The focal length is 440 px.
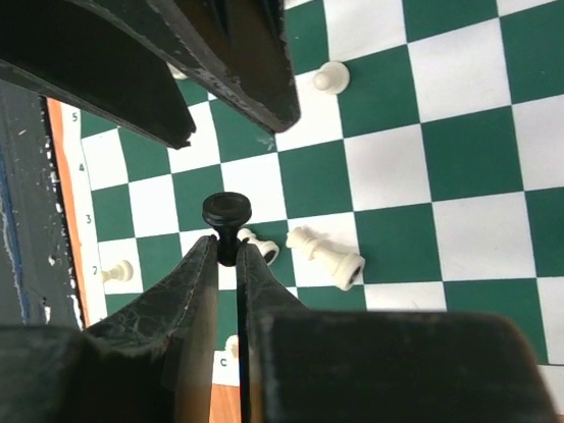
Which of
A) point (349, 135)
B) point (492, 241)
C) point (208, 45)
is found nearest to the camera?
point (208, 45)

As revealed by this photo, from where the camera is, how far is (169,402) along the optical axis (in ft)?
0.212

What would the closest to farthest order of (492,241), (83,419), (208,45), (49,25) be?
1. (83,419)
2. (208,45)
3. (49,25)
4. (492,241)

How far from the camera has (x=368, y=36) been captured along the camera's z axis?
212 mm

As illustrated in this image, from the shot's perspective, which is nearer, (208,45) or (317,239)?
(208,45)

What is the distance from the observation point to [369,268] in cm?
22.4

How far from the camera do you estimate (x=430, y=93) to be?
0.668ft

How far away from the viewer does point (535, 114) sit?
188 mm

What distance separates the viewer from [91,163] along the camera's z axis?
0.975ft

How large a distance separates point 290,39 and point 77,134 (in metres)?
0.170

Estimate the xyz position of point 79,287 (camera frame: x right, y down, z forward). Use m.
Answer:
(-0.152, 0.057, 0.318)

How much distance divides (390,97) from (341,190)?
5.1cm

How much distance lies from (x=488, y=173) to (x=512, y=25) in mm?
62

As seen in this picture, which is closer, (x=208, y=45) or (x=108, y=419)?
(x=108, y=419)

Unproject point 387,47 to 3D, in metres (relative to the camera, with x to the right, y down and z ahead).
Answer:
(0.050, -0.078, 0.209)

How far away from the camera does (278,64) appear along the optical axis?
121 mm

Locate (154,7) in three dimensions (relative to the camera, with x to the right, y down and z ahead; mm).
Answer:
(-24, -39, 81)

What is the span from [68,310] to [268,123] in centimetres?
27.3

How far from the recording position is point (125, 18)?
8.5 cm

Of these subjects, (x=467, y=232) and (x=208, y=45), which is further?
(x=467, y=232)

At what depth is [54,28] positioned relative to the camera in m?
0.118

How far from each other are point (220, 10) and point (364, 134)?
13.2 cm

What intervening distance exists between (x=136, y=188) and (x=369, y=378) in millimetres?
272
